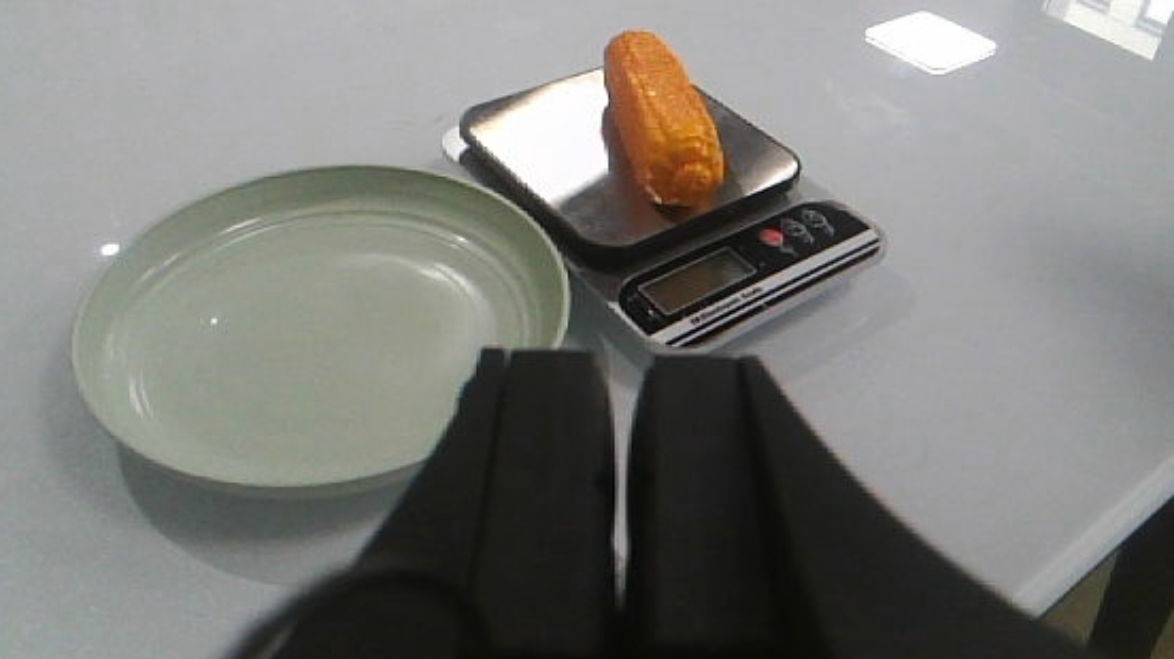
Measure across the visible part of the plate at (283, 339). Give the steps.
Real size ~ 19.7 cm
Edges: (75, 328), (564, 328)
Size in pixels = 564 - 75 = 489 px
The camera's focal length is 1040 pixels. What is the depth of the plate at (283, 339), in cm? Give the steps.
Distance from the camera = focal length * real size / size in pixels = 1040 * 19.7 / 489 = 41.9 cm
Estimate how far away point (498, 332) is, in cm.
46.4
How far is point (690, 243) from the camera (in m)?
0.50
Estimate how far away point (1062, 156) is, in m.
0.64
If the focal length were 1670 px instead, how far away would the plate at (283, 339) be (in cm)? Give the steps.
Distance from the camera = focal length * real size / size in pixels = 1670 * 19.7 / 489 = 67.3 cm
